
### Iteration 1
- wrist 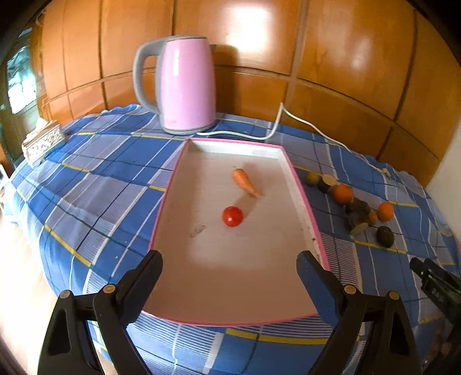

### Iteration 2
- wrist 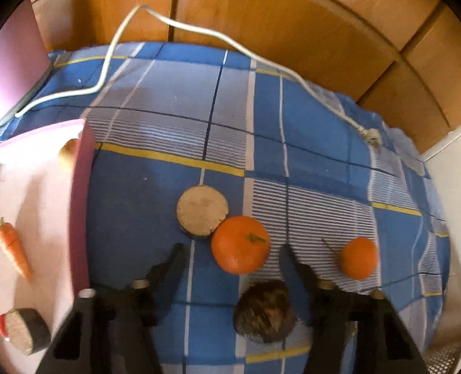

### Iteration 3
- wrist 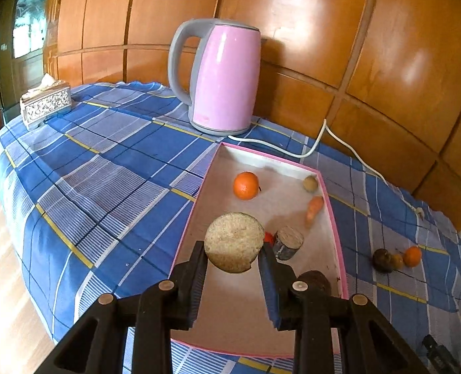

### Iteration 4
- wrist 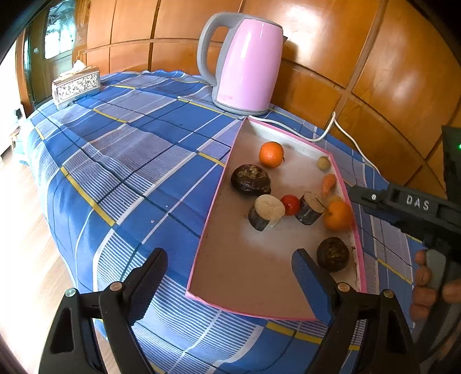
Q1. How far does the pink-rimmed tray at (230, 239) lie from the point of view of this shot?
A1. Looks like 172 millimetres.

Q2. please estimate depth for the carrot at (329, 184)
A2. The depth is 256 millimetres.

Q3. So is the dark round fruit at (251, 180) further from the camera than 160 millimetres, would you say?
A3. yes

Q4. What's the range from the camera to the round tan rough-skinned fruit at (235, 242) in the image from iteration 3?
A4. I'd say 101 millimetres.

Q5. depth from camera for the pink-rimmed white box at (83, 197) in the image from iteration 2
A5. The camera is 105 millimetres from the pink-rimmed white box at (83, 197) in the image from iteration 2.

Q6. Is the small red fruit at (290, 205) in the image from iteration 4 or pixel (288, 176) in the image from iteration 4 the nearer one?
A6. Looks like the small red fruit at (290, 205) in the image from iteration 4.

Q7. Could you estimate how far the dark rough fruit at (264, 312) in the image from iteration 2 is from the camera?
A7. I'd say 98 millimetres.

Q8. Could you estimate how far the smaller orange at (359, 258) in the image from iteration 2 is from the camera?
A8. I'd say 125 millimetres.

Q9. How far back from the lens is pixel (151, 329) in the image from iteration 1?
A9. Depth: 133 millimetres.

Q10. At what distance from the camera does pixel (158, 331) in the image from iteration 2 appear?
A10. Estimated at 93 millimetres.

